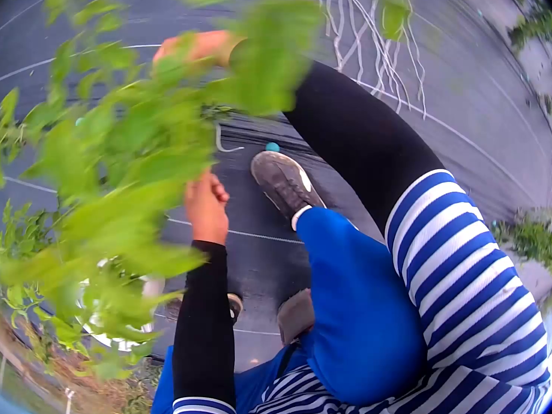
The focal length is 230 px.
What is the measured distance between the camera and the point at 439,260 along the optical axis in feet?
0.420

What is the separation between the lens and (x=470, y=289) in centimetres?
10.4

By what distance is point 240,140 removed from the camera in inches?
19.56

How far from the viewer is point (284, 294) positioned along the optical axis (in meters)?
0.705

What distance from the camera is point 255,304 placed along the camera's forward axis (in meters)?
0.686

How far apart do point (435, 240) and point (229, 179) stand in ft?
1.722

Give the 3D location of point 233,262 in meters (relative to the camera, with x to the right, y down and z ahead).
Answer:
(-0.119, 0.160, 0.635)

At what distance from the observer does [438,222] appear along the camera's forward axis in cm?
13.5

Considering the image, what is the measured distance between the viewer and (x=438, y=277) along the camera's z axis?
0.414ft

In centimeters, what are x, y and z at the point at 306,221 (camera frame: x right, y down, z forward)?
(4.4, 2.1, 33.4)

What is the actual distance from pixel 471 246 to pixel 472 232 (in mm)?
10

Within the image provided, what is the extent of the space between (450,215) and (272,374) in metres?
0.450

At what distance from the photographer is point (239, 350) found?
733mm

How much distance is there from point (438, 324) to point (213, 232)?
0.316 m

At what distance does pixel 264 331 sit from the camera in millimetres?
733

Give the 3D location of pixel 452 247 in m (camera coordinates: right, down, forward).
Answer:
(0.124, 0.028, 0.123)
